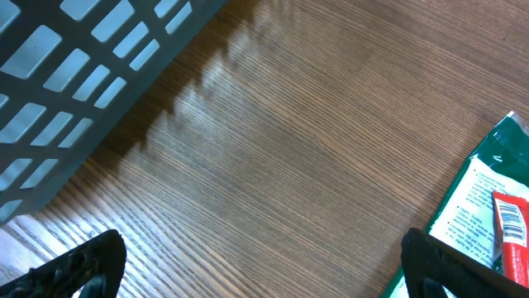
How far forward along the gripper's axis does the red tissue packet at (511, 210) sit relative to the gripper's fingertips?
8.7 centimetres
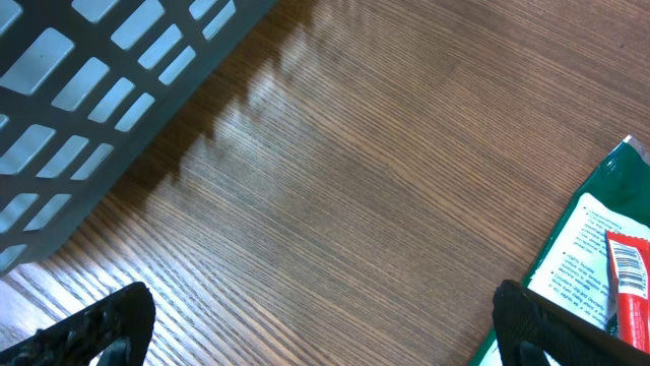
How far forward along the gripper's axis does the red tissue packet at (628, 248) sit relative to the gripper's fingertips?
9.3 centimetres
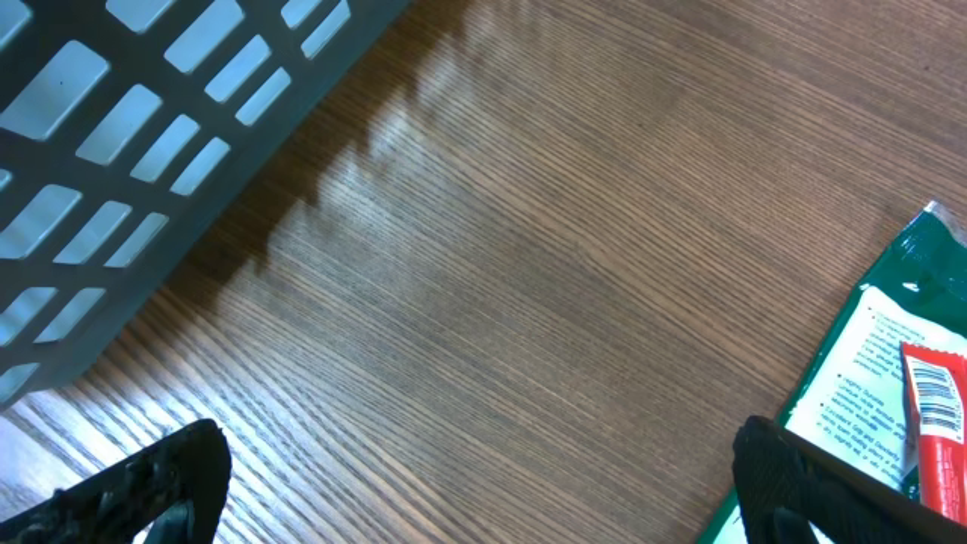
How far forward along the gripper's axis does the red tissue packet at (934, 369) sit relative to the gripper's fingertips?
9.3 centimetres
